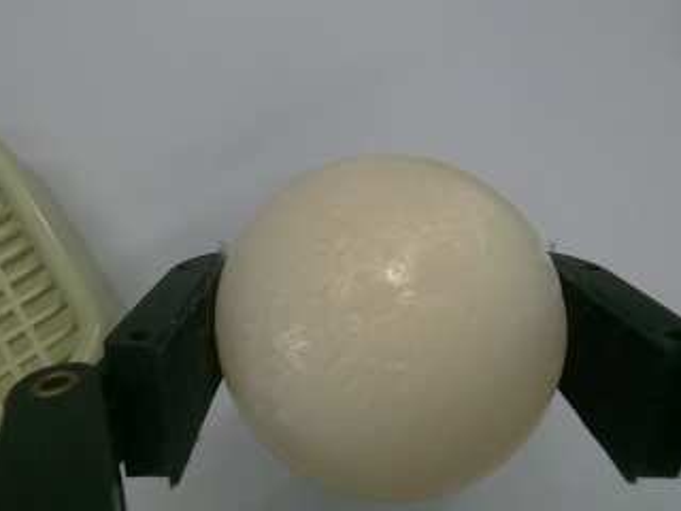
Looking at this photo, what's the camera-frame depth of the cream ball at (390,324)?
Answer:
7.1 centimetres
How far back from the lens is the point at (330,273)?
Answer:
7.5 centimetres
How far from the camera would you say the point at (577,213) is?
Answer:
19.6 centimetres
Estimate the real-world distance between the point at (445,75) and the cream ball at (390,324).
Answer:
19.1 centimetres
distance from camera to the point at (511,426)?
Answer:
7.3 centimetres
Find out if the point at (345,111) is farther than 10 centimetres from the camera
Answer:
yes
